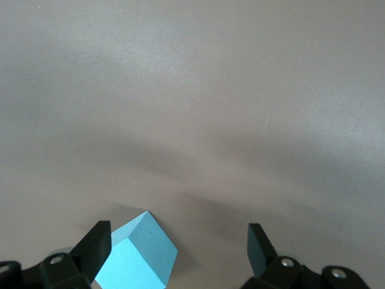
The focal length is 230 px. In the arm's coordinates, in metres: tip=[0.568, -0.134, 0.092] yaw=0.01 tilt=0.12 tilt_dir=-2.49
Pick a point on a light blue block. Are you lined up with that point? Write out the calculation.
Light blue block: at (138, 256)
Spot straight below the gripper: (193, 188)
Gap right in the picture ≈ -0.047 m
Gap up in the picture ≈ -0.047 m
Picture right, in the arm's axes = (cos(yaw), sin(yaw)) = (cos(0.01), sin(0.01)) = (1.000, 0.010)
Picture up, in the arm's axes = (-sin(yaw), cos(yaw)) = (-0.010, 1.000)
Move = gap right × picture right + gap up × picture up = -0.047 × (1.000, 0.010) + (-0.047) × (-0.010, 1.000) = (-0.047, -0.047) m
New position = tip + move = (0.568, -0.134) + (-0.047, -0.047) = (0.521, -0.181) m
Distance to move = √((-0.047)² + (-0.047)²) = 0.066 m
Lined up (within 0.02 m)? 0.066 ≥ 0.02, so no
